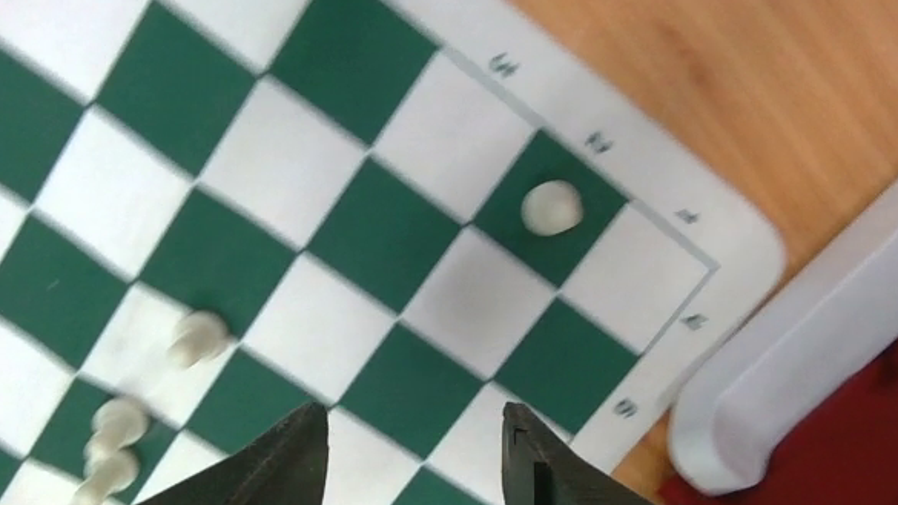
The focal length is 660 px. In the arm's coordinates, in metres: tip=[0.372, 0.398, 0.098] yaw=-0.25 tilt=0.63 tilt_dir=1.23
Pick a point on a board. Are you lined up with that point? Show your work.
Board: at (247, 143)
Spot straight below the gripper: (408, 340)
Offset right in the picture ≈ -0.048 m
Offset up in the picture ≈ 0.062 m
Picture right, in the arm's axes = (cos(yaw), sin(yaw)) = (cos(-0.25), sin(-0.25)) = (0.969, -0.247)
Picture up, in the arm's axes = (-sin(yaw), cos(yaw)) = (0.247, 0.969)
Move = offset right × picture right + offset up × picture up = -0.048 × (0.969, -0.247) + 0.062 × (0.247, 0.969) = (-0.031, 0.072) m
Target = tip + move = (0.372, 0.398) + (-0.031, 0.072) = (0.341, 0.470) m
Distance to move = √((-0.031)² + 0.072²) = 0.078 m
Lined up (within 0.02 m)? 0.078 ≥ 0.02, so no
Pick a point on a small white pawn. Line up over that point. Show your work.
Small white pawn: at (551, 204)
Spot straight below the gripper: (408, 340)
Offset right in the picture ≈ 0.043 m
Offset up in the picture ≈ 0.044 m
Picture right, in the arm's axes = (cos(yaw), sin(yaw)) = (cos(-0.25), sin(-0.25)) = (0.969, -0.247)
Picture up, in the arm's axes = (-sin(yaw), cos(yaw)) = (0.247, 0.969)
Move = offset right × picture right + offset up × picture up = 0.043 × (0.969, -0.247) + 0.044 × (0.247, 0.969) = (0.053, 0.032) m
Target = tip + move = (0.372, 0.398) + (0.053, 0.032) = (0.425, 0.430) m
Distance to move = √(0.053² + 0.032²) = 0.062 m
Lined up already (within 0.02 m)? 0.062 ≥ 0.02, so no
